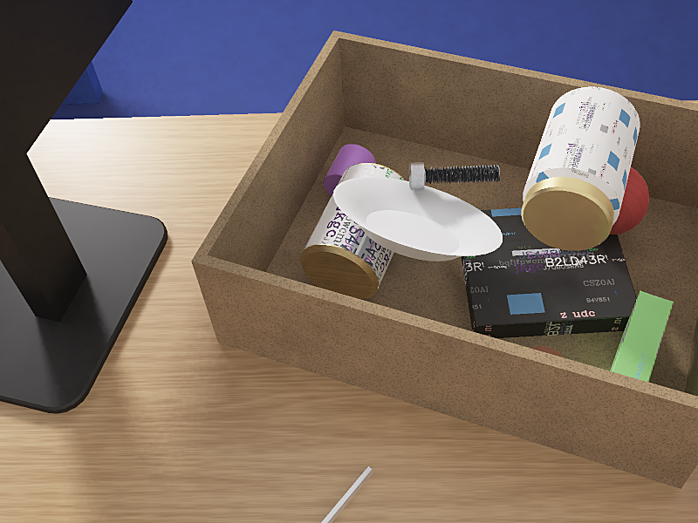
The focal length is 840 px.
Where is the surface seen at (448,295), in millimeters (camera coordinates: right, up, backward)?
(90, -31, -762)

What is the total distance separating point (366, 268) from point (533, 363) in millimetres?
183

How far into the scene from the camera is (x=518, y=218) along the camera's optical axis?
78.3 cm

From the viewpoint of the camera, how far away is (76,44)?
29.43 inches

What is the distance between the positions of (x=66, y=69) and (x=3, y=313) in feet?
0.752

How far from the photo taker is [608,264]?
74.5 cm

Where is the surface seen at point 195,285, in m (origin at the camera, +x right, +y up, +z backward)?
(-0.144, -0.023, -0.787)

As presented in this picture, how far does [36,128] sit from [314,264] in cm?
26.4

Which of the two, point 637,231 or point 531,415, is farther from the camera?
point 637,231

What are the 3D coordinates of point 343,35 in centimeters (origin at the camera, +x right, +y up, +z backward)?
(-0.5, 22.0, -81.2)

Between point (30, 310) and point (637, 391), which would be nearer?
point (637, 391)

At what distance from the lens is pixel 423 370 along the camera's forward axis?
65.0 cm

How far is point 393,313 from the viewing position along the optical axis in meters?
0.613

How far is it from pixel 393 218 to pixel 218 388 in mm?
209

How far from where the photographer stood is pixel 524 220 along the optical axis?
0.664m

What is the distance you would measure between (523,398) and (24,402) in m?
0.414

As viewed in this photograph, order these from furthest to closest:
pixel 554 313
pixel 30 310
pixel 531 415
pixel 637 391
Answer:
1. pixel 30 310
2. pixel 554 313
3. pixel 531 415
4. pixel 637 391

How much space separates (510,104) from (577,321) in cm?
22.0

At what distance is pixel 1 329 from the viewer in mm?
755

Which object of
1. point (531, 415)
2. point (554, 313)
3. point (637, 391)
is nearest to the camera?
point (637, 391)

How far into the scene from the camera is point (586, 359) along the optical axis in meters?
0.714

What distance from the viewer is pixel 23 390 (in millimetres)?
715
